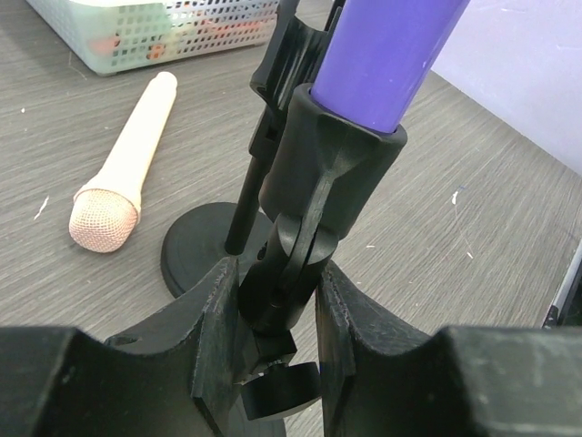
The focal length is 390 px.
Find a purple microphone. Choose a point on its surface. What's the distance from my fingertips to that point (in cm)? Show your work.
Where the fingertips would meet: pixel (275, 268), depth ≈ 14.9 cm
Purple microphone: pixel (393, 32), depth ≈ 10.5 cm
Forward = object depth - fingertip depth = 10.5 - 14.9 = -4.4 cm
Right of the fingertips ≈ 3.2 cm
Down from the fingertips ≈ -6.8 cm
Distance = √(forward² + right² + down²) = √((-4.4)² + 3.2² + (-6.8)²) = 8.7 cm
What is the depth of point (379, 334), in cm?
7.6
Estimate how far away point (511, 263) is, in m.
0.445
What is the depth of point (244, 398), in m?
0.127
